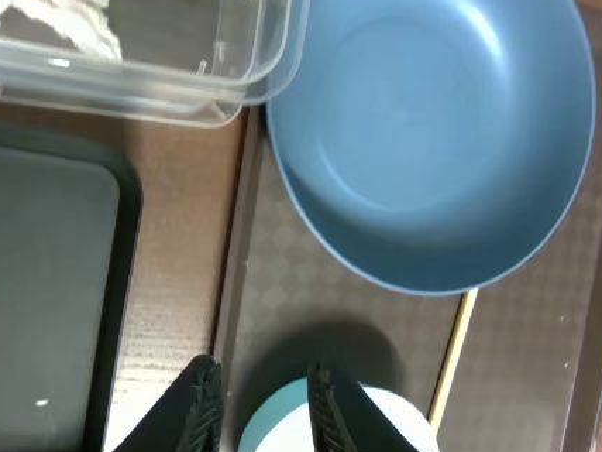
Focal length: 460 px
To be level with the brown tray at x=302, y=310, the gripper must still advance 153 millimetres.
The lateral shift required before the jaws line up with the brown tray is 26 millimetres to the right.
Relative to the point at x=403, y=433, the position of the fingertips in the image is higher.
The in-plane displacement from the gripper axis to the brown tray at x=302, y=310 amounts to 26 millimetres to the right and 100 millimetres down.
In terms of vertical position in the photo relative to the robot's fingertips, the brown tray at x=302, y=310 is further up.
